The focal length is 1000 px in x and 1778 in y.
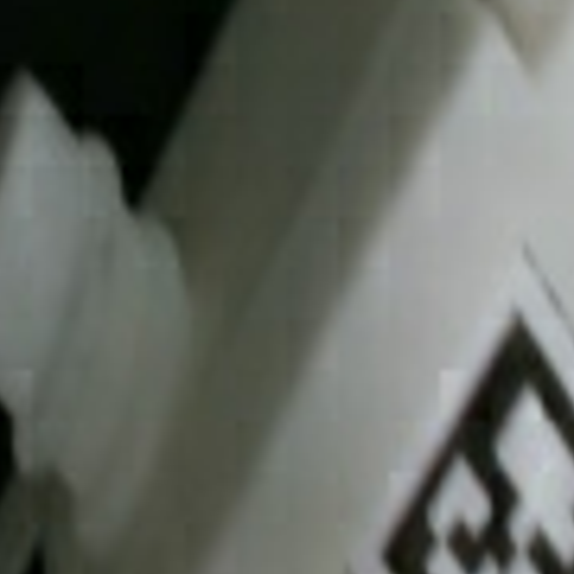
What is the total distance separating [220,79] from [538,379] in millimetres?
55

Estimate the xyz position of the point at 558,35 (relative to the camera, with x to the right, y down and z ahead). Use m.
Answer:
(0.025, -0.013, 0.099)

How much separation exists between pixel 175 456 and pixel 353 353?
0.076ft

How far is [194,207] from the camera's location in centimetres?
13.3

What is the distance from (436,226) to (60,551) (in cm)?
5.7

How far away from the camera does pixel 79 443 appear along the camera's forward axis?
115mm

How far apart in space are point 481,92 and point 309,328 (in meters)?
0.020

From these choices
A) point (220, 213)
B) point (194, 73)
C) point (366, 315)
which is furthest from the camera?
point (194, 73)

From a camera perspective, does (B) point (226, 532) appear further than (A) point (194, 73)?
No

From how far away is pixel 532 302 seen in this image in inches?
4.09

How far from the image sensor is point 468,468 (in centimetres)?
10.6

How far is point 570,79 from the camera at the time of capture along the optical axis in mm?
100

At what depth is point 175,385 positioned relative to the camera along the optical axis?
4.56 inches

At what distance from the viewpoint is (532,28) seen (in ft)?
0.323

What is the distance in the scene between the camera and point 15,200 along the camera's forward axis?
10.9cm

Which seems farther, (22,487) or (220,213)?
(22,487)

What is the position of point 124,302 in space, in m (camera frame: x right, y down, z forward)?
(-0.019, 0.001, 0.114)

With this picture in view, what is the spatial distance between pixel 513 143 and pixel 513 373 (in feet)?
0.045

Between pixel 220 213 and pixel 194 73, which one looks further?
pixel 194 73

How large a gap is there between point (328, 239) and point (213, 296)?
19 millimetres

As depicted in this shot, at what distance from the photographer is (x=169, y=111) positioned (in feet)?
0.491

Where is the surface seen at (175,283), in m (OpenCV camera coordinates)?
(-0.013, 0.000, 0.120)

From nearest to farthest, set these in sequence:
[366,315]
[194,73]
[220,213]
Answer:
1. [366,315]
2. [220,213]
3. [194,73]
